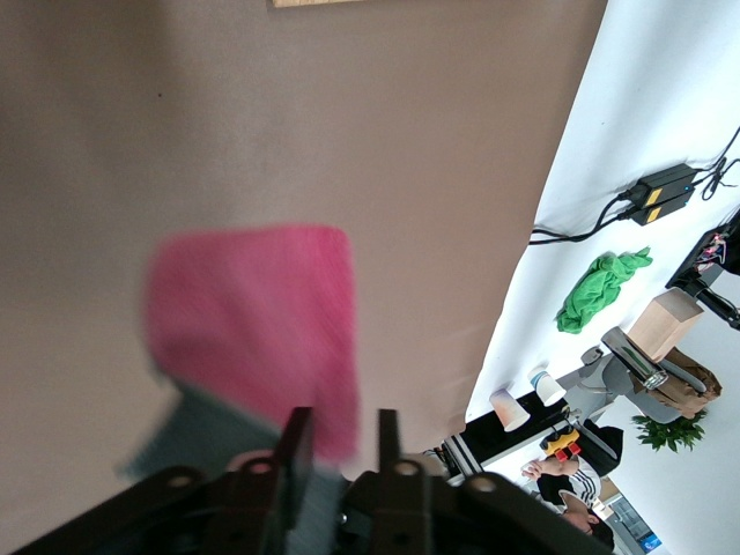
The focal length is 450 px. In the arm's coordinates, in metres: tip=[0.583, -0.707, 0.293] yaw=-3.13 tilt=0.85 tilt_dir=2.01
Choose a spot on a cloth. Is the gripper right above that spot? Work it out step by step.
Cloth: pixel (249, 312)
Spot straight below the gripper: (283, 313)
Offset right in the image ≈ -0.014 m
Offset up in the image ≈ -0.009 m
Image right, in the arm's axes = (cos(yaw), sin(yaw)) = (cos(-3.13), sin(-3.13)) = (-1.000, -0.012)
Image up, in the arm's axes = (-sin(yaw), cos(yaw)) = (0.012, -1.000)
Move = offset right × image right + offset up × image up = -0.014 × (-1.000, -0.012) + (-0.009) × (0.012, -1.000) = (0.014, 0.009) m
Goal = tip + move = (0.583, -0.707) + (0.014, 0.009) = (0.597, -0.698) m
Length of the move = √(0.014² + 0.009²) = 0.017 m
Lined up (within 0.02 m)? 0.017 < 0.02, so yes
